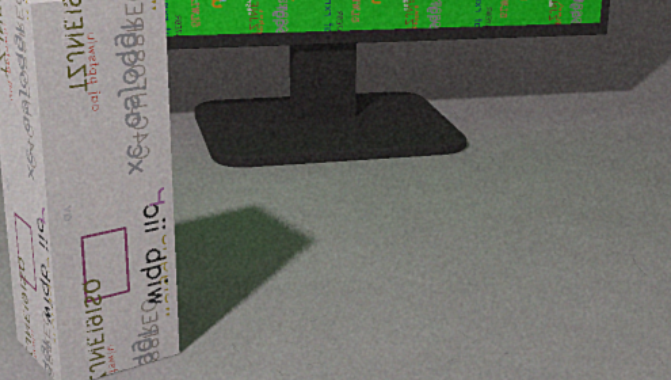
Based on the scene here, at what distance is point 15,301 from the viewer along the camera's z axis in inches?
25.36

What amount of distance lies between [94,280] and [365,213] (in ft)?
0.933

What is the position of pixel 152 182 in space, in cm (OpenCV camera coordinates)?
(-9.4, -0.4, 59.8)

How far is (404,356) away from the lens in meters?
0.638

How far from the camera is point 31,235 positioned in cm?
59.8

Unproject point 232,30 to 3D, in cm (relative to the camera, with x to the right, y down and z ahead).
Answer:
(-8.6, -13.4, 97.0)

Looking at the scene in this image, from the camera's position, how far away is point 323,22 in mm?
985

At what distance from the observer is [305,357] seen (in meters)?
0.636

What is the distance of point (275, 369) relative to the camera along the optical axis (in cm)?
62.4

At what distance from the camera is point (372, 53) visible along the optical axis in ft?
4.272

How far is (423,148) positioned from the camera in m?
0.959

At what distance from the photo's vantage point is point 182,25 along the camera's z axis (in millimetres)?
960

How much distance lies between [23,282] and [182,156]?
34.1 cm

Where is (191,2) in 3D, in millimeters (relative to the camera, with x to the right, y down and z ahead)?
(-118, -155, 955)
